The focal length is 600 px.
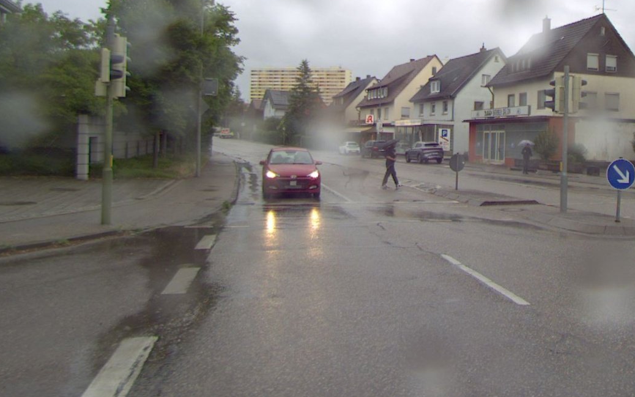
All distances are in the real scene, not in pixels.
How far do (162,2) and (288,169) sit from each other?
10.1 m

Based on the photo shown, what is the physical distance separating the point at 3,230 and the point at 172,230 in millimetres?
15311

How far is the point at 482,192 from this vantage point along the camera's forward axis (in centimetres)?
1643

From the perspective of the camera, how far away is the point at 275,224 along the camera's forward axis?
18.6 metres

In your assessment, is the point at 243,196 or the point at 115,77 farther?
the point at 243,196

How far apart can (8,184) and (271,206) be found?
6.54m

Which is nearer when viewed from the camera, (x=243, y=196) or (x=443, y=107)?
(x=243, y=196)

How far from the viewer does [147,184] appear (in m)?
18.7

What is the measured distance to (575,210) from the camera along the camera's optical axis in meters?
11.8

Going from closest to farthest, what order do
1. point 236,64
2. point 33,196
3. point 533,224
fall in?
point 533,224
point 33,196
point 236,64

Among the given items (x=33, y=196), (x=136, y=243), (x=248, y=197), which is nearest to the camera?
(x=33, y=196)

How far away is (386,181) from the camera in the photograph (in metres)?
22.8

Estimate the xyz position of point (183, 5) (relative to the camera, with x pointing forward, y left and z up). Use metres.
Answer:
(25.73, 5.45, 7.75)

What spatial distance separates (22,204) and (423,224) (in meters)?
7.77

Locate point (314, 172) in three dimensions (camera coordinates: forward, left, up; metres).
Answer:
(18.65, 0.02, 0.79)

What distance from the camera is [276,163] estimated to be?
60.9ft

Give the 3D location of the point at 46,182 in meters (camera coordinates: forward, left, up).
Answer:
(17.78, 7.16, 0.49)

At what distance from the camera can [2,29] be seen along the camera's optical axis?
67.1ft

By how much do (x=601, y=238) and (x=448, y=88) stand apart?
48468mm

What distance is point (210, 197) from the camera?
15879mm

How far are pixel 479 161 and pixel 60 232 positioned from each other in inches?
1308

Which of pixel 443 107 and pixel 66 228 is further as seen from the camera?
pixel 443 107

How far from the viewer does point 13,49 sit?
68.4ft
